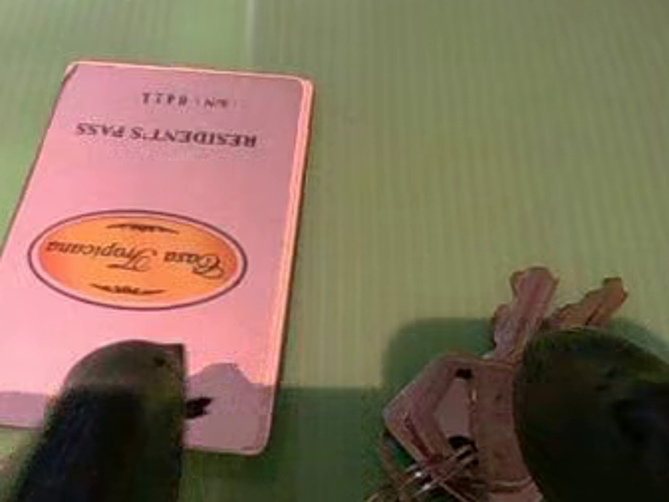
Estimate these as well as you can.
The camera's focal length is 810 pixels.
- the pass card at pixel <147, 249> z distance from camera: 6 inches.
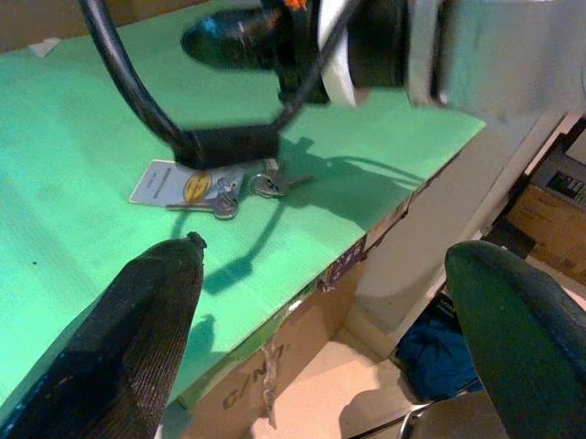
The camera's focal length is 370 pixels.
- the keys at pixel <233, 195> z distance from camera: 12 inches.
